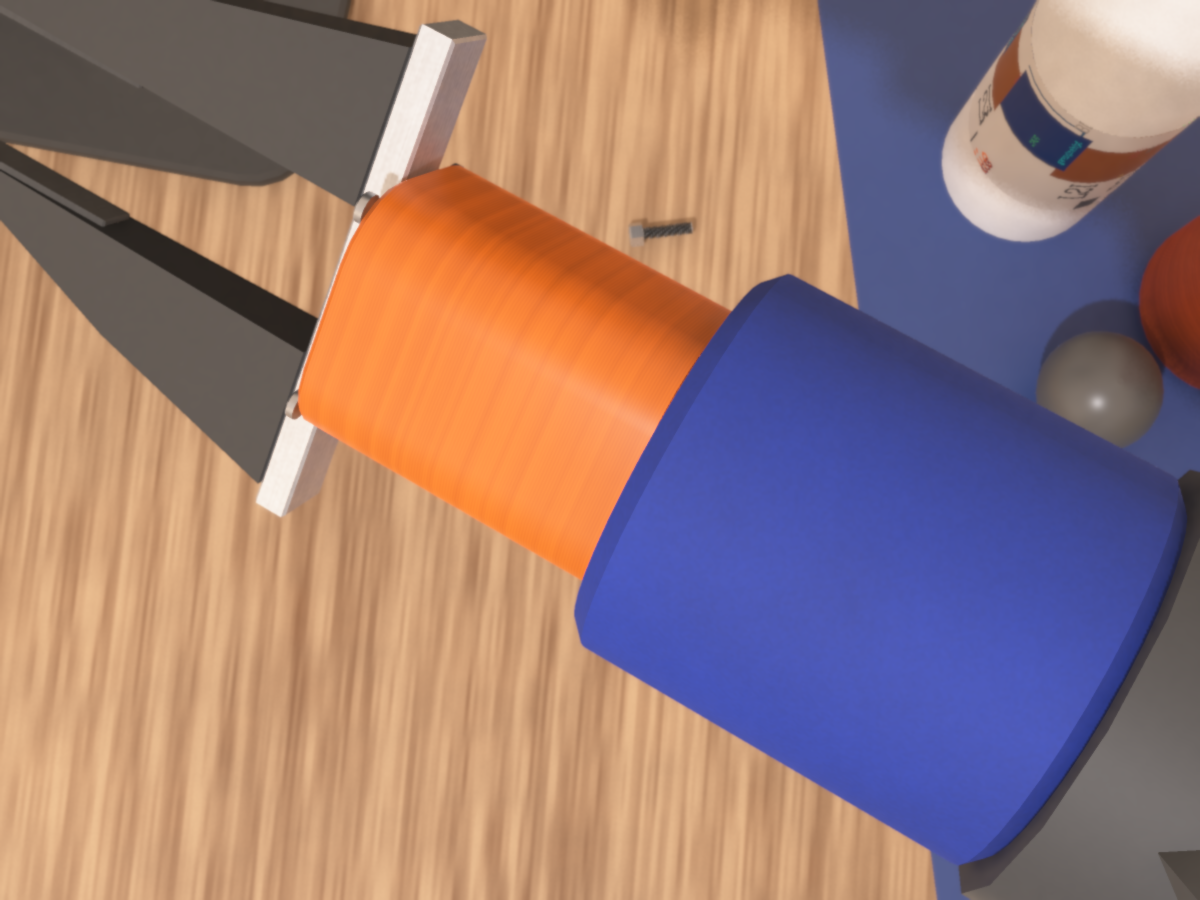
As seen in the photo, which lies farther from the camera: point 313,170 or the bolt at 656,232? Answer: the bolt at 656,232
Report the point-to-point distance between point 1189,142 and the bolt at 656,232. [inches] Answer: approximately 8.0 inches
What's the camera depth reading for the ball at 1103,386 in inches? Answer: approximately 20.0 inches
What is the depth value of point 698,0 in inches? Answer: approximately 22.4 inches
How far is point 853,18 from me, looking through this camera in inches? Answer: approximately 22.4 inches
